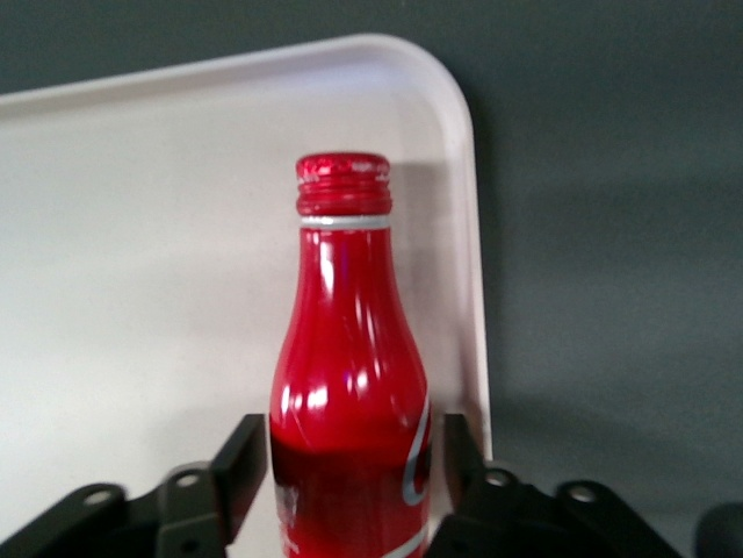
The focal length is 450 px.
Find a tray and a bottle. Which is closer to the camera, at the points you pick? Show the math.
Tray: at (139, 231), depth ≈ 19.3 cm
Bottle: at (347, 407), depth ≈ 13.0 cm
Comparison: 13.0 < 19.3
Closer: bottle
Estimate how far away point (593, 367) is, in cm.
17.2
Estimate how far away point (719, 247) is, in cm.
16.0
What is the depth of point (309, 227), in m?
0.136
